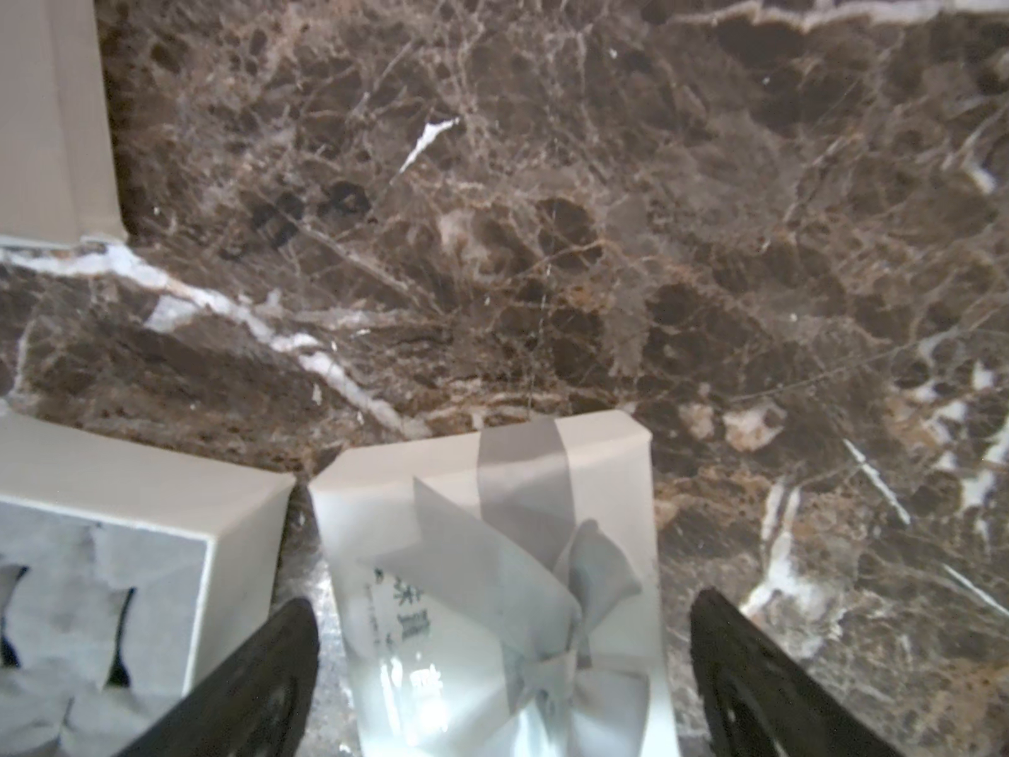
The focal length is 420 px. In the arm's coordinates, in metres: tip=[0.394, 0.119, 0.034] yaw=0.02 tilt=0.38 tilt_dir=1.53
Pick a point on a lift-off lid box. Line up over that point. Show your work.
Lift-off lid box: pixel (96, 458)
Spot straight below the gripper: (504, 618)
Gap right in the image ≈ -0.095 m
Gap up in the image ≈ 0.033 m
Image right, in the arm's axes = (cos(yaw), sin(yaw)) = (cos(0.02), sin(0.02)) = (1.000, 0.020)
Image up, in the arm's axes = (-sin(yaw), cos(yaw)) = (-0.020, 1.000)
Move = gap right × image right + gap up × image up = -0.095 × (1.000, 0.020) + 0.033 × (-0.020, 1.000) = (-0.096, 0.031) m
New position = tip + move = (0.394, 0.119) + (-0.096, 0.031) = (0.298, 0.150) m
Distance to move = √((-0.096)² + 0.031²) = 0.101 m
Lined up before the move (within 0.02 m)? 0.101 ≥ 0.02, so no
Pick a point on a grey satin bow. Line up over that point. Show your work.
Grey satin bow: pixel (517, 575)
Spot straight below the gripper: (504, 618)
Gap right in the image ≈ 0.002 m
Gap up in the image ≈ 0.014 m
Image right, in the arm's axes = (cos(yaw), sin(yaw)) = (cos(0.02), sin(0.02)) = (1.000, 0.020)
Image up, in the arm's axes = (-sin(yaw), cos(yaw)) = (-0.020, 1.000)
Move = gap right × image right + gap up × image up = 0.002 × (1.000, 0.020) + 0.014 × (-0.020, 1.000) = (0.002, 0.014) m
New position = tip + move = (0.394, 0.119) + (0.002, 0.014) = (0.396, 0.133) m
Distance to move = √(0.002² + 0.014²) = 0.014 m
Lined up before the move (within 0.02 m)? 0.014 < 0.02, so yes
